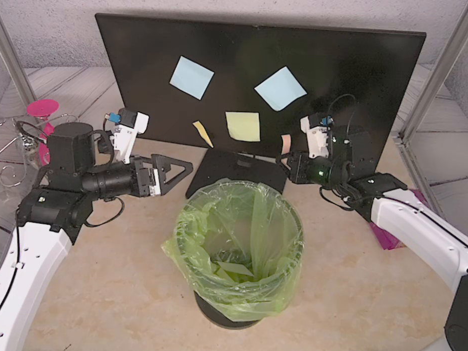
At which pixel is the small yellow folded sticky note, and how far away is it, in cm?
(199, 127), 92.1 cm
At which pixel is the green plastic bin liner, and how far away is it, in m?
(239, 244), 0.875 m
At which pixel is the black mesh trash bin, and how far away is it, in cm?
(239, 324), 84.8 cm
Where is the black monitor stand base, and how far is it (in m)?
(218, 165), 1.141 m
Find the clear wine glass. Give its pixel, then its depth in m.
(9, 175), 0.779 m
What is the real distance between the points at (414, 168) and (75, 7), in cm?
109.1
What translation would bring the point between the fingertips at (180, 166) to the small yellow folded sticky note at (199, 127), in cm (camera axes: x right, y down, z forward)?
3.1, -9.1, 23.3
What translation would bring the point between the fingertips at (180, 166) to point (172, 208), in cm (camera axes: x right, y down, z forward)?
-1.8, 8.3, 4.6
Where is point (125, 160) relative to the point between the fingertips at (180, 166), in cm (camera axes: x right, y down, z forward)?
-8.3, -1.0, -7.2
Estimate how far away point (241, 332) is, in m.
0.834
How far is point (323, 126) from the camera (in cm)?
75.9
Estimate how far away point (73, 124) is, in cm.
57.6
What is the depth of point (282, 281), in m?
0.635
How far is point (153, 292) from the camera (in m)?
0.902
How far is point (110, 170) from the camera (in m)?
0.606
